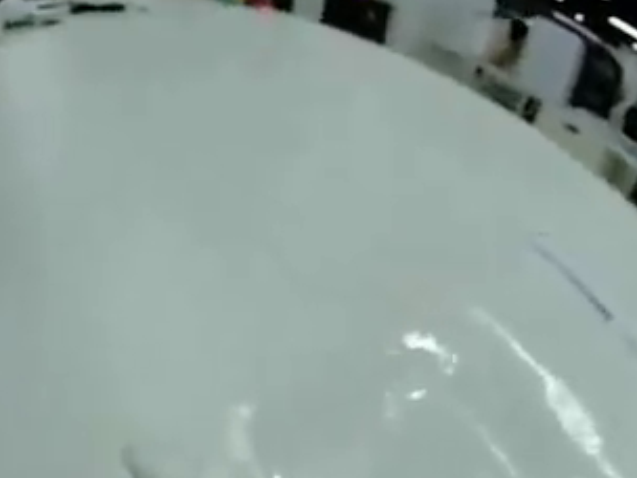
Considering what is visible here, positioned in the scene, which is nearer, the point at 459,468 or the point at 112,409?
the point at 112,409

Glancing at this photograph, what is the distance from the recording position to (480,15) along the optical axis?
220.7 cm

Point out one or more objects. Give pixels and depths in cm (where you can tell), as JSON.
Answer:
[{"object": "white tabletop", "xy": [143, 204], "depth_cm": 24.6}, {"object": "clear resealable bag", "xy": [436, 476]}]

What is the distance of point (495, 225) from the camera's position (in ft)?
1.21

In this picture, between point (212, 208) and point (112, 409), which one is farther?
point (212, 208)

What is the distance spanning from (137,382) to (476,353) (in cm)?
17.2

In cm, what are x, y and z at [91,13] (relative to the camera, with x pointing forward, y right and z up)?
(88.4, -49.6, 58.1)

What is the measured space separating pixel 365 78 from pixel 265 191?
1.639ft

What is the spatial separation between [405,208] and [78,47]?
0.54 m

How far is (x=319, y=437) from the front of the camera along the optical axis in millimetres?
155

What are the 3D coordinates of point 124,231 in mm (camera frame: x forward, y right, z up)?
(221, -102, 6)

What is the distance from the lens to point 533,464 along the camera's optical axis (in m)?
0.17

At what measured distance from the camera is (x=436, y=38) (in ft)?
8.47

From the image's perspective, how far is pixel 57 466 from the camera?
11.2 cm

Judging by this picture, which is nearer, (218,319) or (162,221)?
(218,319)

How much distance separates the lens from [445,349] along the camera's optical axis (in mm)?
219

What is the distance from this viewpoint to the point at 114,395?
14.2 centimetres

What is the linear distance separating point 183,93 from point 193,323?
32.4 cm
